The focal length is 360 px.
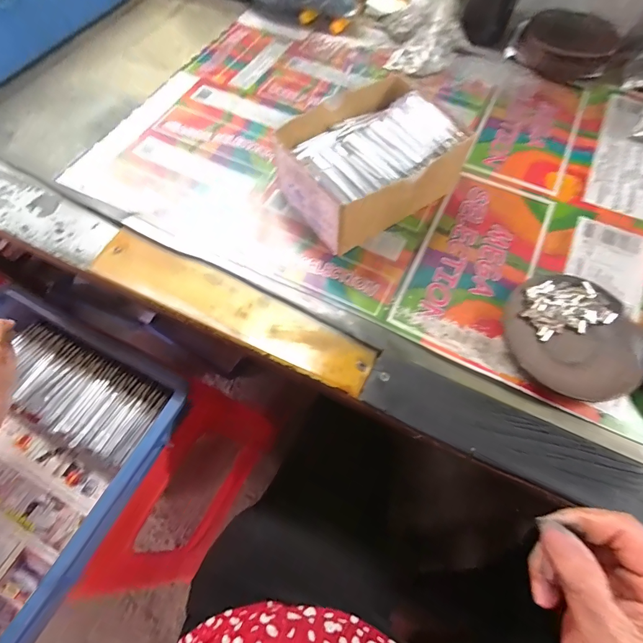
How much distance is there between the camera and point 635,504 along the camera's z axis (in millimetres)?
259

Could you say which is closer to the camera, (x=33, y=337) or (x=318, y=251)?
(x=318, y=251)

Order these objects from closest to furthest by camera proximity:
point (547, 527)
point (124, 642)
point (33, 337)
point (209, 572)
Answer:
point (547, 527) → point (209, 572) → point (33, 337) → point (124, 642)

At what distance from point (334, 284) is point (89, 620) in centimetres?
91.9

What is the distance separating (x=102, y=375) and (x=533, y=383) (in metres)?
0.472

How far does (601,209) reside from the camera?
0.389 metres

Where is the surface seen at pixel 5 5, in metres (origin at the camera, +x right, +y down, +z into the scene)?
(-0.385, -0.385, 0.438)

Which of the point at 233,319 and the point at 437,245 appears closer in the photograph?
the point at 233,319

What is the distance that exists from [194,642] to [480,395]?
0.358 meters

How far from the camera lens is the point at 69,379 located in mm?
442

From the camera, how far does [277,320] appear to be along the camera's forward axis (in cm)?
32.8

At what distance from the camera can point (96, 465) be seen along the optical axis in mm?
424

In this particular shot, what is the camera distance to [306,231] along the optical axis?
37.4 centimetres

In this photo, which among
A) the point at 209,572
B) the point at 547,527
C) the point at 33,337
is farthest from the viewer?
the point at 33,337

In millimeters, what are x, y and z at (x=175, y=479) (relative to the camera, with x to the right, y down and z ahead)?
(-351, 380, 865)

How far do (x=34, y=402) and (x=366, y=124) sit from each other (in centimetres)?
48.8

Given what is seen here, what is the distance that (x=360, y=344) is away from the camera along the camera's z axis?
0.320m

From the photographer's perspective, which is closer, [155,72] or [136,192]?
[136,192]

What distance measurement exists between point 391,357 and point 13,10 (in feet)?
2.065

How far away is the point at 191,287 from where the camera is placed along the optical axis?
34.4 centimetres

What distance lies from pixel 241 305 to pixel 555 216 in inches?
13.43

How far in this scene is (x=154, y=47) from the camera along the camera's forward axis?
496 millimetres

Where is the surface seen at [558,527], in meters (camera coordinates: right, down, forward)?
(0.135, 0.118, 0.205)
